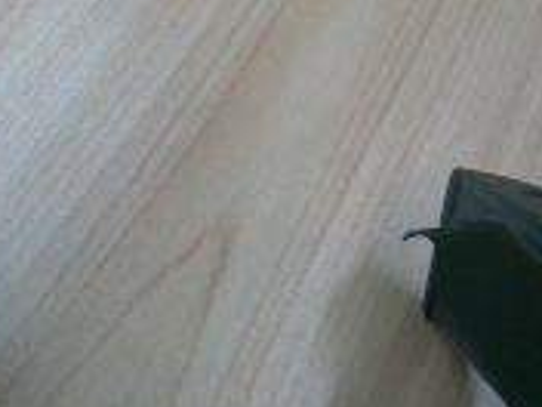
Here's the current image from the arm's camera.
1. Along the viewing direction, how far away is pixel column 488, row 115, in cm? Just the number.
13.0
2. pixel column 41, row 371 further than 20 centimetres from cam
no
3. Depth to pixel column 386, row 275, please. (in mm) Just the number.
112
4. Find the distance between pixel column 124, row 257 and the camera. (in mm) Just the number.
104
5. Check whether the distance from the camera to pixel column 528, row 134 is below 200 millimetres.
yes
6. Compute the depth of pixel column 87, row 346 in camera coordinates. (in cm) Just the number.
9.6
